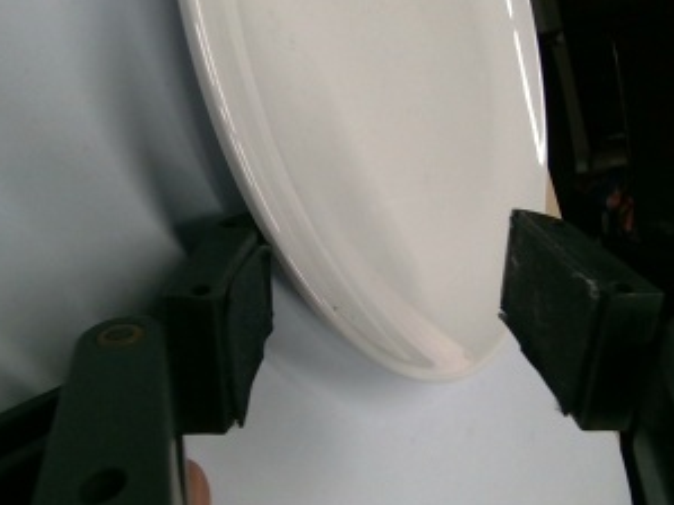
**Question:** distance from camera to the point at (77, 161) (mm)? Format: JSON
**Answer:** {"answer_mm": 80}

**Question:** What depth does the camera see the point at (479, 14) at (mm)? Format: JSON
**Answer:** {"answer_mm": 201}

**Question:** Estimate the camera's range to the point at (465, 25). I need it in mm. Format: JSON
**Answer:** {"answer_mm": 192}

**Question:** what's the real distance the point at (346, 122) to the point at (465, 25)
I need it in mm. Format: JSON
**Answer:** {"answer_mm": 96}

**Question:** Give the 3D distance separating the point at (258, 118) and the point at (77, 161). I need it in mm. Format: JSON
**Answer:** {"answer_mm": 38}

